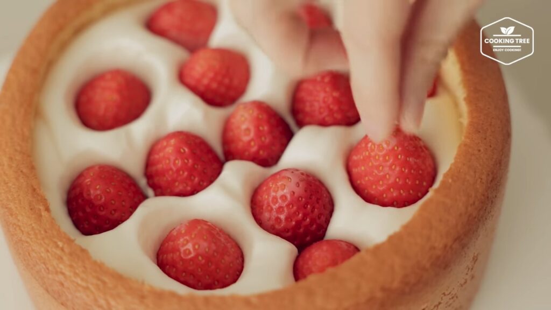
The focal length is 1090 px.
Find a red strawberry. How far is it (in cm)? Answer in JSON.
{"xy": [200, 256], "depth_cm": 36.1}
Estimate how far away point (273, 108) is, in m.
0.417
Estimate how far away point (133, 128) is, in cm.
41.0
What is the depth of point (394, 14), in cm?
29.4
